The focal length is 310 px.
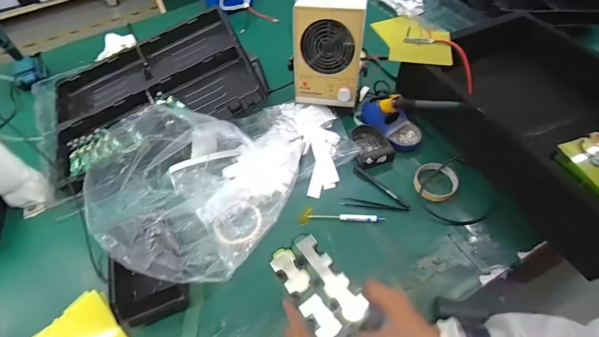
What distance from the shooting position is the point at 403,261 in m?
0.55

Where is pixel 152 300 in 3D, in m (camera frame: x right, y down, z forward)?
(-0.254, 0.229, 0.542)

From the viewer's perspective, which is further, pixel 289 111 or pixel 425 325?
pixel 289 111

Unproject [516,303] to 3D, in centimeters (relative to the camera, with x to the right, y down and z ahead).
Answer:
(73.1, 45.5, 105.7)

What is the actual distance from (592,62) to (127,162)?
3.399ft

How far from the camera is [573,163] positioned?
1.829 ft

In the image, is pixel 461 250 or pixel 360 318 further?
pixel 461 250

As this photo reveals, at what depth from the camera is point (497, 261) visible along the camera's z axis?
21.36 inches

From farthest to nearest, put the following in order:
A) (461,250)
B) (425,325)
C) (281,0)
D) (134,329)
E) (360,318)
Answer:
(281,0) > (461,250) > (134,329) > (425,325) > (360,318)

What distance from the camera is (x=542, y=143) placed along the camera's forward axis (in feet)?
2.00

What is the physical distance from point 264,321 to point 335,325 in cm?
17.2

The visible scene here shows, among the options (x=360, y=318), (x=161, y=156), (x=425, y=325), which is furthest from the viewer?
(x=161, y=156)

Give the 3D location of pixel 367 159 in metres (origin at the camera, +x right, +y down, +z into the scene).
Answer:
(0.140, -0.018, 0.641)

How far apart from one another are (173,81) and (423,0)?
2.615ft

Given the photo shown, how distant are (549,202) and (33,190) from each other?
3.162 ft

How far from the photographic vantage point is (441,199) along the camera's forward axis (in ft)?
2.01

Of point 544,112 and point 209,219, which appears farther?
point 544,112

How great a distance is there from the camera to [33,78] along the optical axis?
87.0 cm

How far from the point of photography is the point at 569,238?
50.7 centimetres

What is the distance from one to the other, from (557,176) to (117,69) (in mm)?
958

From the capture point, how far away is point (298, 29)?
0.62 meters

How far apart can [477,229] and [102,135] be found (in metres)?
0.80

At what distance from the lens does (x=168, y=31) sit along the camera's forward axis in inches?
31.54
